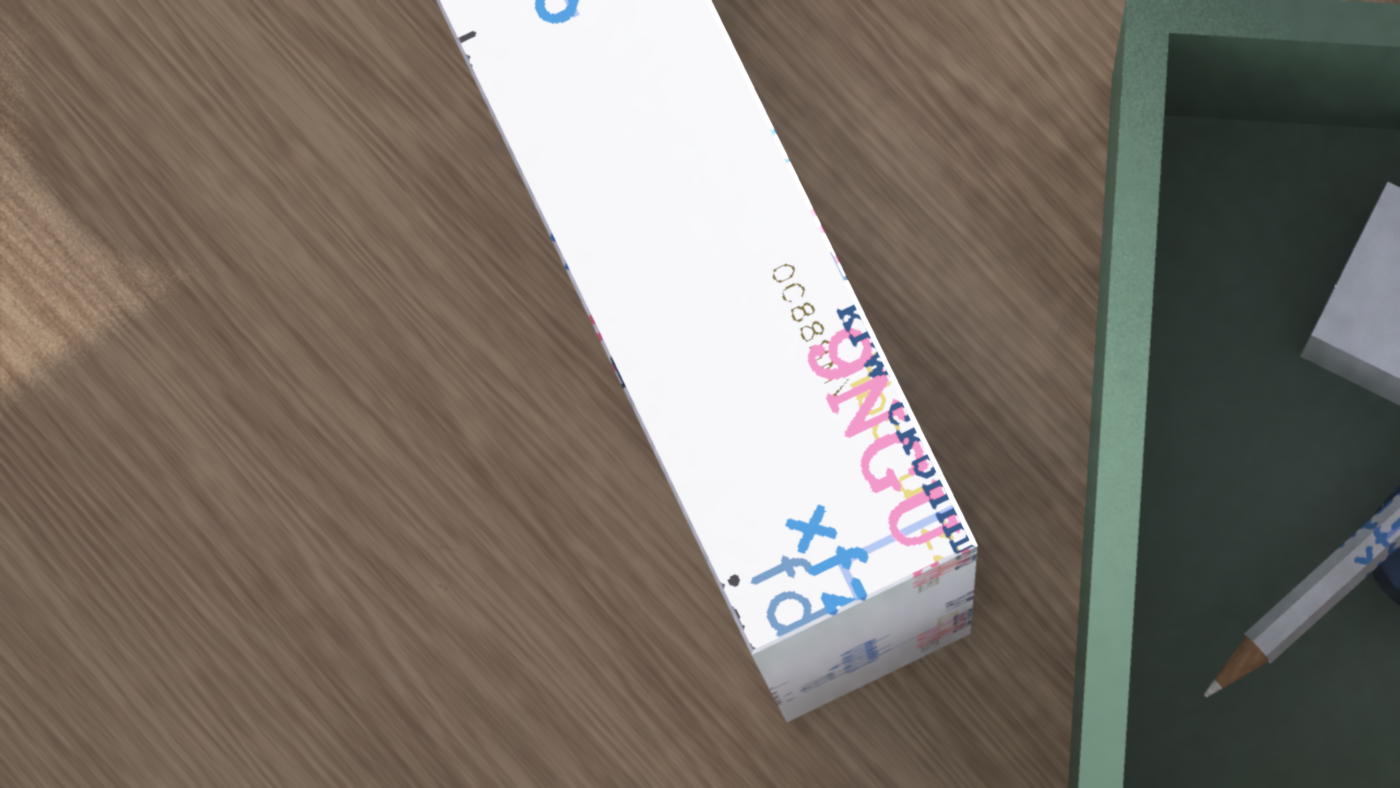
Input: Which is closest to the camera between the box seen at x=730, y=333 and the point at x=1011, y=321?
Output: the box seen at x=730, y=333
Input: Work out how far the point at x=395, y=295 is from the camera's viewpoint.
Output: 1.41 meters
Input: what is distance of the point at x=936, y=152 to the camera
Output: 1.41 meters
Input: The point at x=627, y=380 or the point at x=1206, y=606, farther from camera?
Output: the point at x=1206, y=606
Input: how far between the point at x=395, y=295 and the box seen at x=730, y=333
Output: 0.28 meters
